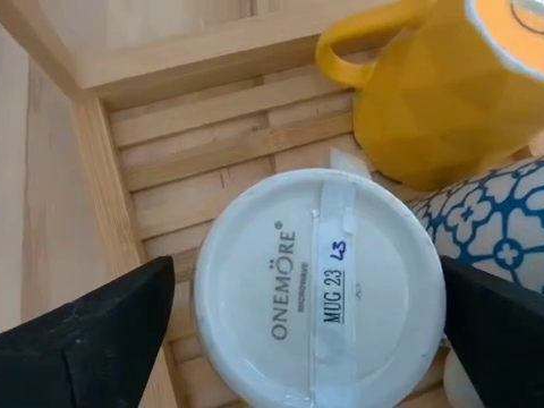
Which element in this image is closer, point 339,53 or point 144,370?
point 144,370

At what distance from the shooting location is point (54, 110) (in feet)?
0.687

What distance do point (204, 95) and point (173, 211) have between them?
0.229ft

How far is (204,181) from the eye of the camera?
0.206m

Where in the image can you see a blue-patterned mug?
(524, 215)

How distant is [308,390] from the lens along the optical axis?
85 millimetres

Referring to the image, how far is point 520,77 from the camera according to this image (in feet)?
0.411

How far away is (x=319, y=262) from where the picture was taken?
92 mm

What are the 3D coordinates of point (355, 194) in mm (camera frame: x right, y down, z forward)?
(22, -2, 95)

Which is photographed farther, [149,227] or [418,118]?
[149,227]

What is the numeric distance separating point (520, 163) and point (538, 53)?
0.038m

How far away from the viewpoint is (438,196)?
0.573ft

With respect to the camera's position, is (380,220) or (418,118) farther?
(418,118)

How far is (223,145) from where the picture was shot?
21.0cm

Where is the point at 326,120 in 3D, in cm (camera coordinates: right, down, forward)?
(3.3, -4.9, 21.8)

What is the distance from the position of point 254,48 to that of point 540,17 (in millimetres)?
127

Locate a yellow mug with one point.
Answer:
[456,79]

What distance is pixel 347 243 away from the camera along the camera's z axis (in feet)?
0.308

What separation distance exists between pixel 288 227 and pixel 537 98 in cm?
10.5
